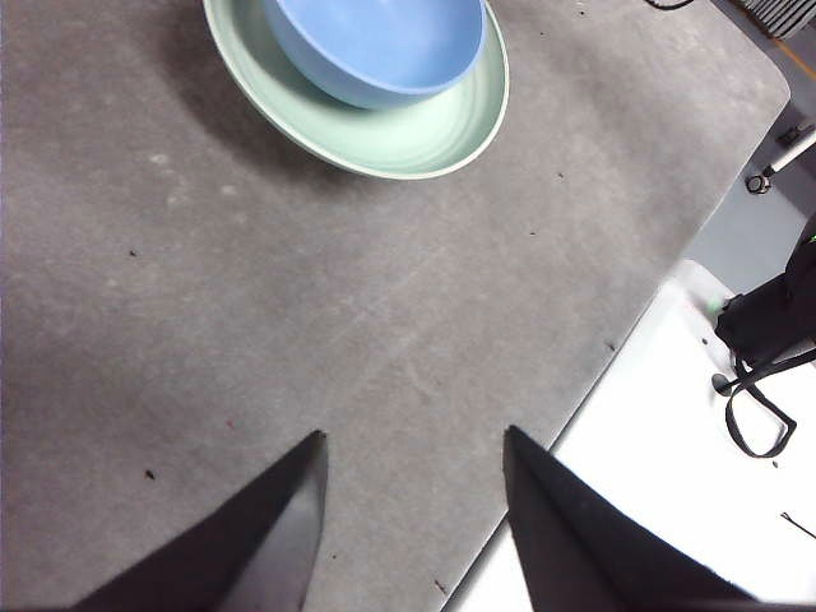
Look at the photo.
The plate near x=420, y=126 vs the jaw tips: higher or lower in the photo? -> The plate near x=420, y=126 is higher in the photo.
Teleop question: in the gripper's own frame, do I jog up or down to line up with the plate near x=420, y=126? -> It's up in the gripper's frame.
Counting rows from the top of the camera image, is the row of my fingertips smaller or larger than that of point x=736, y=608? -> The row number is smaller for the fingertips.
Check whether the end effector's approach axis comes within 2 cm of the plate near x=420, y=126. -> No
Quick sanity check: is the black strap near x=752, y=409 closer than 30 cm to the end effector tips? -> No
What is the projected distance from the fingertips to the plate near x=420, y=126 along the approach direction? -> Close to 33.6 cm.
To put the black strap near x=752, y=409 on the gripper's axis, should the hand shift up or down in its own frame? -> It's down in the gripper's frame.
